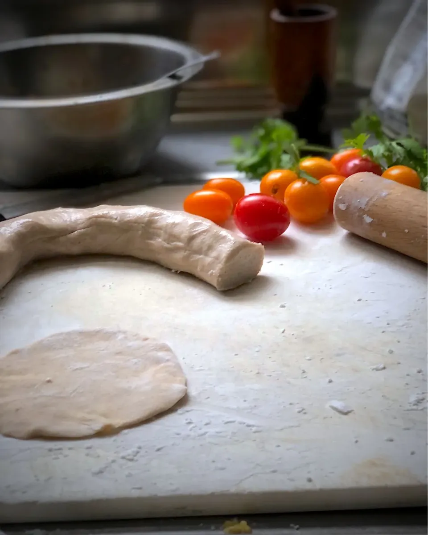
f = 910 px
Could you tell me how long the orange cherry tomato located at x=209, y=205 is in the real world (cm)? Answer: 2.9
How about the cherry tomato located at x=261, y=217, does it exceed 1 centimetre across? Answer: Yes.
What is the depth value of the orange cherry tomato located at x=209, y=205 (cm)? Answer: 54.5
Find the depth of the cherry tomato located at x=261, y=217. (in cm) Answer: 52.7
